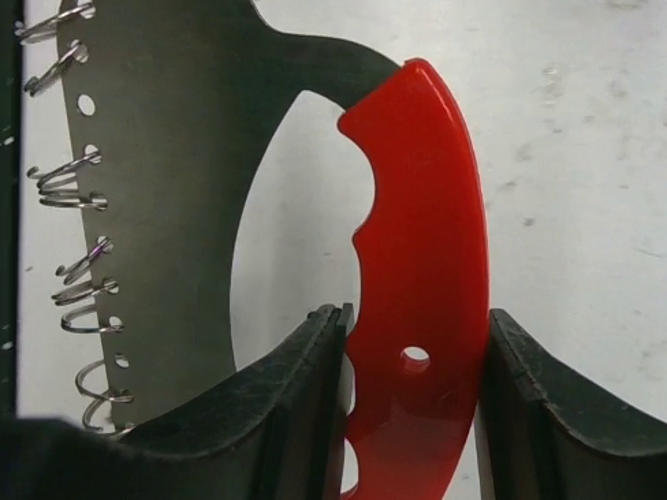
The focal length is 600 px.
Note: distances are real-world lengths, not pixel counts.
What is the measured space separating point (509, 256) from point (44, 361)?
0.21 meters

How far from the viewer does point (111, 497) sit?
4.2cm

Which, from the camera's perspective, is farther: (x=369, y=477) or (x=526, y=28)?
(x=526, y=28)

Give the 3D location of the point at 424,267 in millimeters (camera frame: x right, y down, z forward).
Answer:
(18, 3, 114)

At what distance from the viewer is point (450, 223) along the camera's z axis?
0.359ft

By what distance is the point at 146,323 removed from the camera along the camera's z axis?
140mm

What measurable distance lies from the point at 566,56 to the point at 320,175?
0.13 m

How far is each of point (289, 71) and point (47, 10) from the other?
187 mm

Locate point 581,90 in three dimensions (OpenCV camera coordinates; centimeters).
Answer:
(11.7, -7.5, 26.5)

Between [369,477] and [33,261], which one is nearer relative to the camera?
[369,477]

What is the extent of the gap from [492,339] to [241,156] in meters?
0.06

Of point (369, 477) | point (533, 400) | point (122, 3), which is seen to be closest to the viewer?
point (533, 400)

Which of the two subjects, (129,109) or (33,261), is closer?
(129,109)

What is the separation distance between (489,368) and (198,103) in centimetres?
7.7

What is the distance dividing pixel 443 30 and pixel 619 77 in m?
0.09

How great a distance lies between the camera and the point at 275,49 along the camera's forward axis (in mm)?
114

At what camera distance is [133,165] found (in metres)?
0.13

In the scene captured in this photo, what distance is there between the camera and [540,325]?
0.928ft

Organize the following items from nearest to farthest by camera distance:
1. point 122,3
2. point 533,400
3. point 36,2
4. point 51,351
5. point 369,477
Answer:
point 533,400
point 122,3
point 369,477
point 36,2
point 51,351

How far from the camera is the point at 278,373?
0.10m

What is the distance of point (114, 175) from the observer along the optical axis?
128 millimetres

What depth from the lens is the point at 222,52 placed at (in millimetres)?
116

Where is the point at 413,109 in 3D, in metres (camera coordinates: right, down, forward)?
(0.014, -0.025, 0.103)
